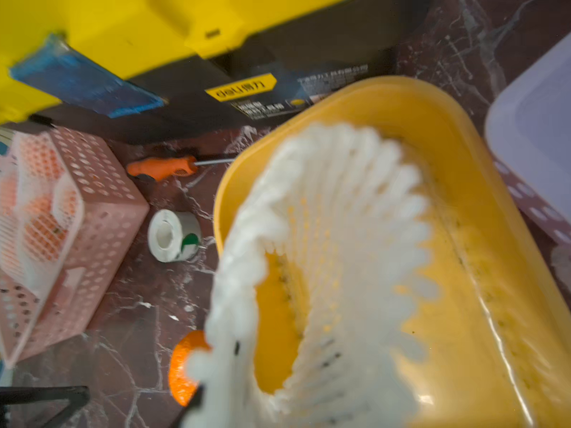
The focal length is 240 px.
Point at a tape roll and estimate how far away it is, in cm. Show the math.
Position in the image: (173, 228)
Endpoints: (148, 235), (201, 235)
Span in the image = 201 - 148 = 53 px
Real span ≈ 6.0 cm
Depth = focal length · real span / span in the image = 240 · 6.0 / 53 = 27.2 cm
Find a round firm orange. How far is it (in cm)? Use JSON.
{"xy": [183, 387], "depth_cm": 21.6}
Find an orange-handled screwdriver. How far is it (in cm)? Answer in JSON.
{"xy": [159, 168], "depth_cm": 27.8}
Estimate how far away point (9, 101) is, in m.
0.170
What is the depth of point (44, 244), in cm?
32.9
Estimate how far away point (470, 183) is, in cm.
12.3
